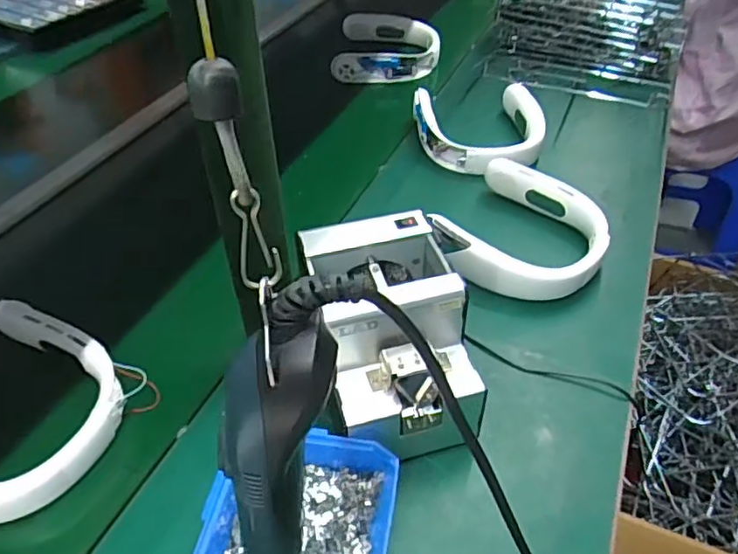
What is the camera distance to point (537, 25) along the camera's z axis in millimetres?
1246

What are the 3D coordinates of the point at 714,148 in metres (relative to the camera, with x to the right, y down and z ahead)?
(0.909, -0.338, 1.564)

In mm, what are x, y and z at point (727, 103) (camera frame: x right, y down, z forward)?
(866, -419, 1437)

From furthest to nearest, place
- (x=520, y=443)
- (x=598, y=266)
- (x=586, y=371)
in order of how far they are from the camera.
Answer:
(x=598, y=266), (x=586, y=371), (x=520, y=443)

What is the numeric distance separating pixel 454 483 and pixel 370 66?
2.923 feet

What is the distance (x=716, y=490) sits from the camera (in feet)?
3.70

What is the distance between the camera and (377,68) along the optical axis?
1.19m

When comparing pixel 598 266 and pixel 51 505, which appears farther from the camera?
pixel 598 266

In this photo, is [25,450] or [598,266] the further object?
[598,266]

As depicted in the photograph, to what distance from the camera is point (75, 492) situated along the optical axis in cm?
55.5

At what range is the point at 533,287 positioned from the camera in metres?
0.70

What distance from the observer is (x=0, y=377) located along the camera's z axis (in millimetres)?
1355

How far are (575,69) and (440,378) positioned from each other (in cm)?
107.8

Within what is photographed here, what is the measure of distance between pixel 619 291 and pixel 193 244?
108.6cm

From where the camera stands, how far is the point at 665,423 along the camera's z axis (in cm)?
120.6

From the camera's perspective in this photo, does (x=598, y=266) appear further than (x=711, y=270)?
No

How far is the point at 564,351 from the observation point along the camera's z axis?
0.67 m

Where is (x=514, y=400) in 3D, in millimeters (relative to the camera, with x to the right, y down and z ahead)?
(148, 125, 608)

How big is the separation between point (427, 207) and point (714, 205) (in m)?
1.71

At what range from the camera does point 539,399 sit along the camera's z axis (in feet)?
2.00

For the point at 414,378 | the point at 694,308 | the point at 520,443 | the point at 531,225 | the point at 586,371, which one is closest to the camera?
the point at 414,378

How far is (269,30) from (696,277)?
1.18 meters

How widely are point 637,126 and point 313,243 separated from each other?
2.381 ft
